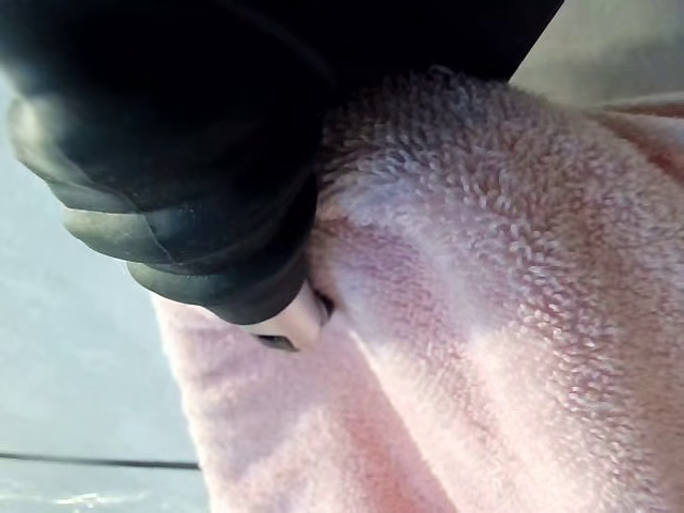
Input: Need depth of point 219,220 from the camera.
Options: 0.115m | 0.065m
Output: 0.065m
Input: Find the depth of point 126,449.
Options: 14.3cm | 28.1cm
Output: 28.1cm
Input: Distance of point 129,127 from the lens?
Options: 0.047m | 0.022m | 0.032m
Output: 0.047m
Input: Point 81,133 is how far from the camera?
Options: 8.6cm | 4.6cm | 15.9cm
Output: 4.6cm
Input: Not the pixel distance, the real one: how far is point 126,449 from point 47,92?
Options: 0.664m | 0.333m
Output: 0.333m
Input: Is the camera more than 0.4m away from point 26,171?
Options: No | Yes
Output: No
